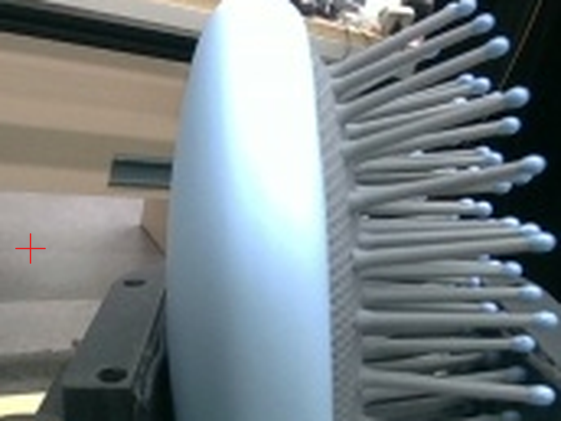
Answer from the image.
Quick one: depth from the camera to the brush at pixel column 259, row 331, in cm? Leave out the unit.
7.2

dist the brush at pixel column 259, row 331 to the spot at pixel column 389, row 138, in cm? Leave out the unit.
3.7

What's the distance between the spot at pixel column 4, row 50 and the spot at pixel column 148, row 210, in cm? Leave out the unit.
92.5

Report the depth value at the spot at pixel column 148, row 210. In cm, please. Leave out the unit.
208.6

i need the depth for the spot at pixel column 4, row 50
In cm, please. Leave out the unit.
120.4

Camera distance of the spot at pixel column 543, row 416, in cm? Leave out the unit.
8.4

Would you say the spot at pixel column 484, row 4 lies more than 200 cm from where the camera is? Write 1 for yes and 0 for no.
0

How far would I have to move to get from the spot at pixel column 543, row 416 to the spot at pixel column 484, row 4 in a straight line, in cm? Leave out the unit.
132.7

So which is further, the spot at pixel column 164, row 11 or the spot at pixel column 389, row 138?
spot at pixel column 164, row 11

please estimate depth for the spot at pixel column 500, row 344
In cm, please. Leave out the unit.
8.8

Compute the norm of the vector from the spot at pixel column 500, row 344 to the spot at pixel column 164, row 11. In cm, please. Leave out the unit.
128.1

